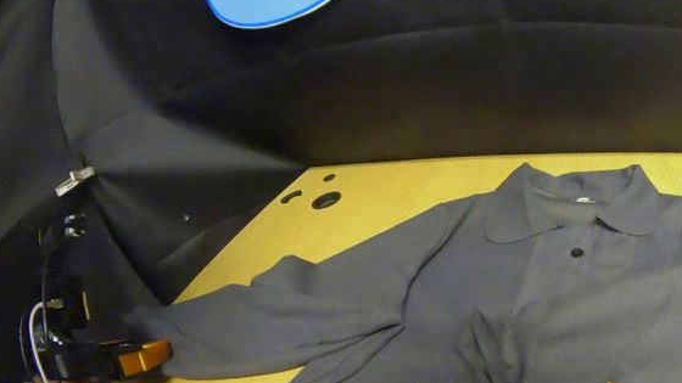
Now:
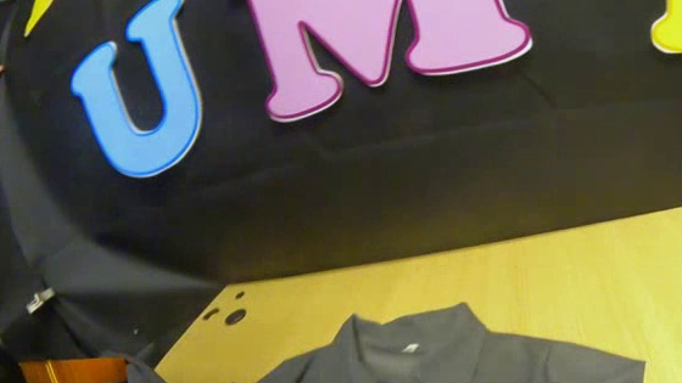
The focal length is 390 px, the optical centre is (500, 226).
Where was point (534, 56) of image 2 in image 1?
out of view
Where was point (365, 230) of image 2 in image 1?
[518, 117]
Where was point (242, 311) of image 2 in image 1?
[335, 194]
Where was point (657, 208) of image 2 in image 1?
out of view
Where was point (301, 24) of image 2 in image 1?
out of view
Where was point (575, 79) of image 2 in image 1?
out of view
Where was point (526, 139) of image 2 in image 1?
out of view
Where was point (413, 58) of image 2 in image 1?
out of view
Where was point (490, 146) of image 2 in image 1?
out of view
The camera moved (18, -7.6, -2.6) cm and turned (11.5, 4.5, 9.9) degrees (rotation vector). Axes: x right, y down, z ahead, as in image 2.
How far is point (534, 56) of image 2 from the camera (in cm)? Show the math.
In image 1: out of view, so can't triangulate
Estimated depth ≈ 43.3 cm
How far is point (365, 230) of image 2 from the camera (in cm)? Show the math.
In image 1: (518, 117)
Lens distortion: too large to triangulate
Estimated depth ≈ 61.3 cm
